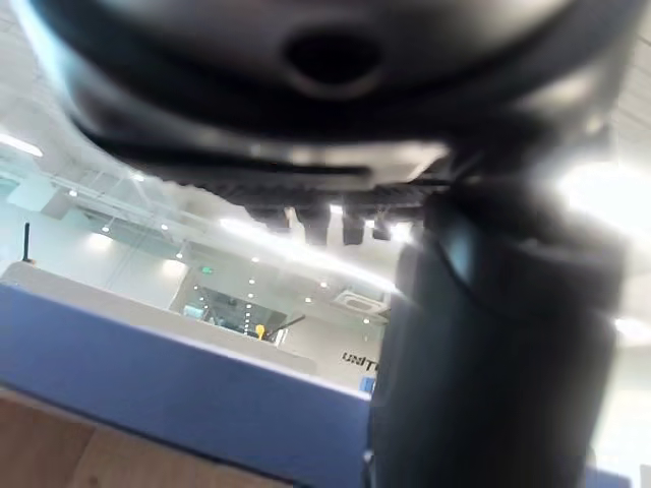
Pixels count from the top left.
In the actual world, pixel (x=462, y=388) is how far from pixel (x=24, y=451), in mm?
That's roughly 184 millimeters.
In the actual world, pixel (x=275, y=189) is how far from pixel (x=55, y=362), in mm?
That's roughly 84 millimeters.
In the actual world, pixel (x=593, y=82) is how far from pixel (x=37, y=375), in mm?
That's roughly 142 millimeters.
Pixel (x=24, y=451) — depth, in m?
Roughly 0.128 meters from the viewpoint.
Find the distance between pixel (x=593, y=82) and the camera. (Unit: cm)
I'd say 4.4 centimeters.
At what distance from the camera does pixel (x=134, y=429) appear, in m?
Maybe 0.084 meters.
